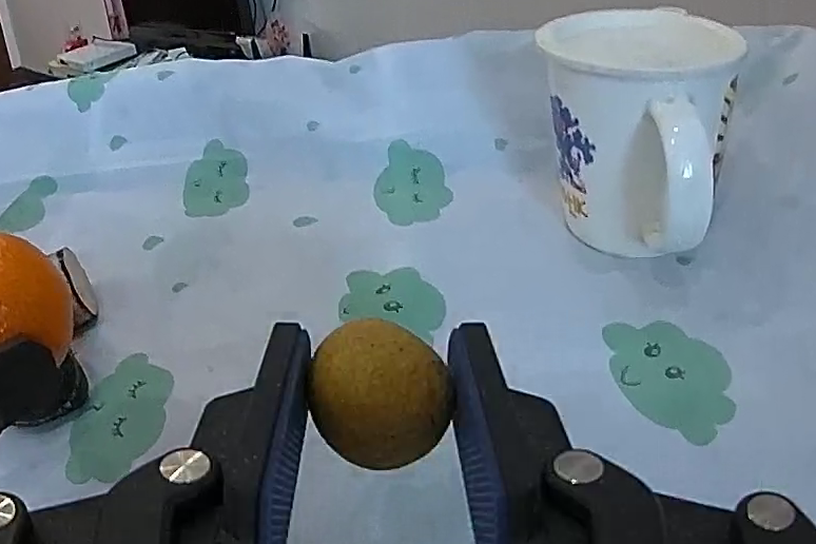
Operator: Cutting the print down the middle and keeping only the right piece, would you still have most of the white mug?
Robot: yes
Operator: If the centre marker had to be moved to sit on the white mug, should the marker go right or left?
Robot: right
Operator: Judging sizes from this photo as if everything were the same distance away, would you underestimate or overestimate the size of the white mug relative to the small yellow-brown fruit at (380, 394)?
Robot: underestimate
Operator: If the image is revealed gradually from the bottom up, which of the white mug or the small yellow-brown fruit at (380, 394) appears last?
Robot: the white mug
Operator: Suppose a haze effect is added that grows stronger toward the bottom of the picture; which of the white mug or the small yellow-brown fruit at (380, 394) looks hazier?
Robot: the small yellow-brown fruit
